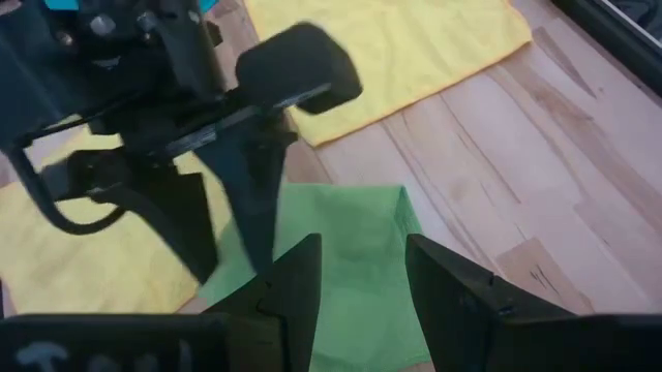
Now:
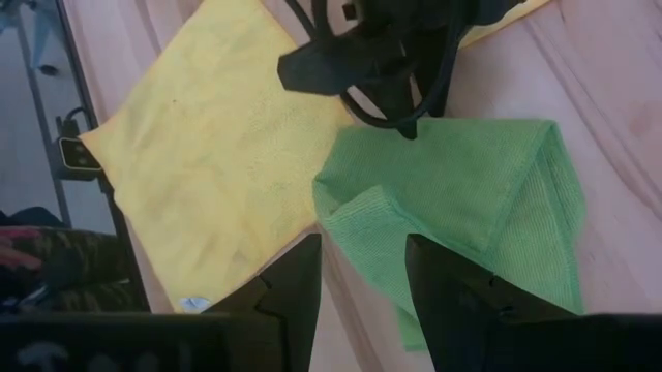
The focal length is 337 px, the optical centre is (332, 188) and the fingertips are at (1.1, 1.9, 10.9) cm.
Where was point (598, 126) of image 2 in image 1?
[432, 193]
